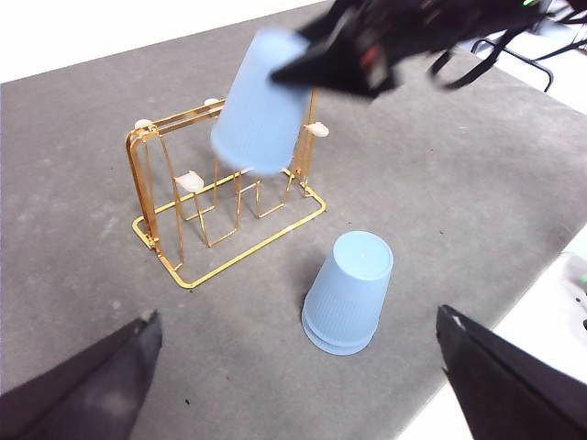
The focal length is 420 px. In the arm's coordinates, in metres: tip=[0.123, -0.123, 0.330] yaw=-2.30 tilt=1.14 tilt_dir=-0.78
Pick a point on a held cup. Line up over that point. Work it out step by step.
Held cup: pixel (259, 102)
Going straight down, the gripper lands: below the picture
Error right in the picture: about -0.025 m
Error up in the picture: about 0.215 m
Picture right, in the arm's axes = (cos(yaw), sin(yaw)) = (cos(-2.30), sin(-2.30)) = (-0.666, -0.746)
Picture up, in the arm's axes = (-sin(yaw), cos(yaw)) = (0.746, -0.666)
Move = error right * picture right + error up * picture up = -0.025 * (-0.666, -0.746) + 0.215 * (0.746, -0.666) = (0.177, -0.125) m
New position = tip + move = (0.123, -0.123) + (0.177, -0.125) = (0.300, -0.248) m
Distance to move = sqrt(0.177^2 + (-0.125)^2) = 0.217 m
Lined up to begin with (within 0.02 m)? 0.217 >= 0.02, so no
